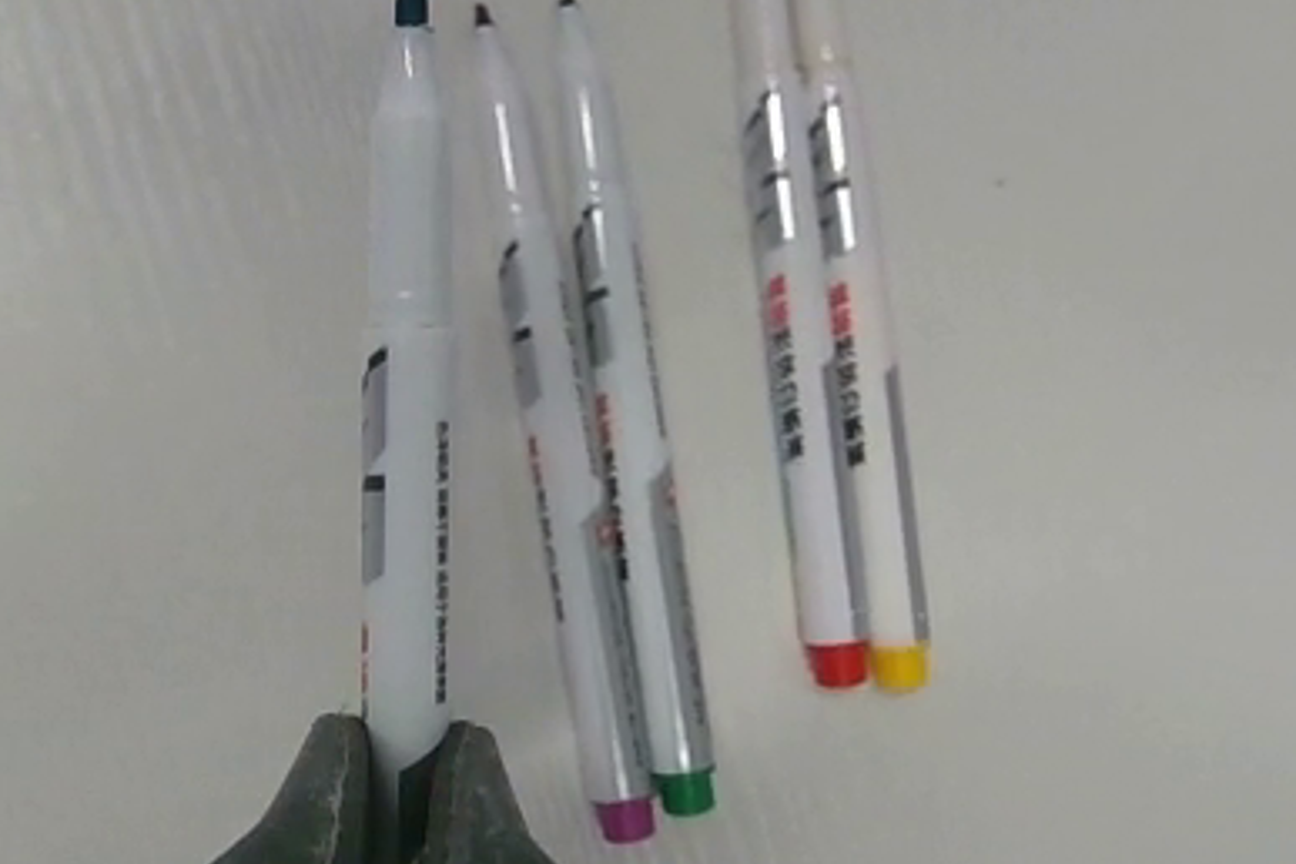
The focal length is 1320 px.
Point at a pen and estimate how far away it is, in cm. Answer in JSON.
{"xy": [577, 517], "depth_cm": 20.6}
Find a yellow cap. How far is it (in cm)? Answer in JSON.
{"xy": [902, 668], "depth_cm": 21.8}
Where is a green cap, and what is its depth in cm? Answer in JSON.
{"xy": [688, 795], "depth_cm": 21.2}
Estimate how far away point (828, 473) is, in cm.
21.3
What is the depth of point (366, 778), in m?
0.12
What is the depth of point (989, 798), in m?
0.23
